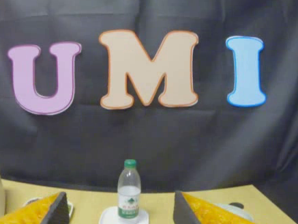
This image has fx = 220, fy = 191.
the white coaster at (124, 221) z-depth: 549 mm
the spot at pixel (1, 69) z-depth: 741 mm
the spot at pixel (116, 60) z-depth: 748 mm
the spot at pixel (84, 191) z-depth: 751 mm
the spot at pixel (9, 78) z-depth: 747 mm
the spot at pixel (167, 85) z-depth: 763 mm
